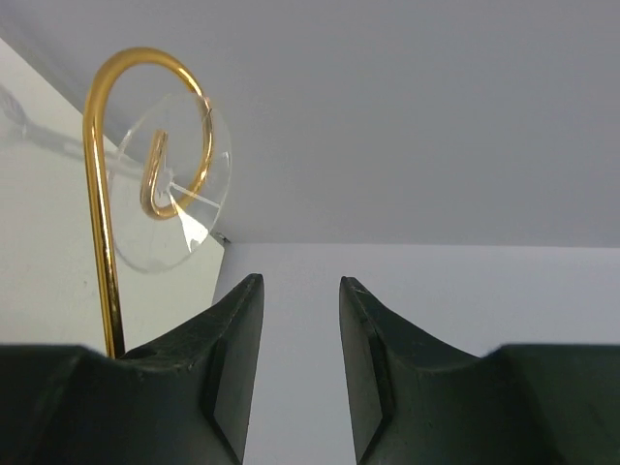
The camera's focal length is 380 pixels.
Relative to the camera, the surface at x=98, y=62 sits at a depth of 37.4 cm.
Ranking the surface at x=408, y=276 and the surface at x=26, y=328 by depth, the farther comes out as the surface at x=408, y=276.
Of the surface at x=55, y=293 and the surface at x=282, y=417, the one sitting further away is the surface at x=282, y=417.
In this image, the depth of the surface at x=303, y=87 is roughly 37.0 cm.
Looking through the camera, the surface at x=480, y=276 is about 62.6 cm away.
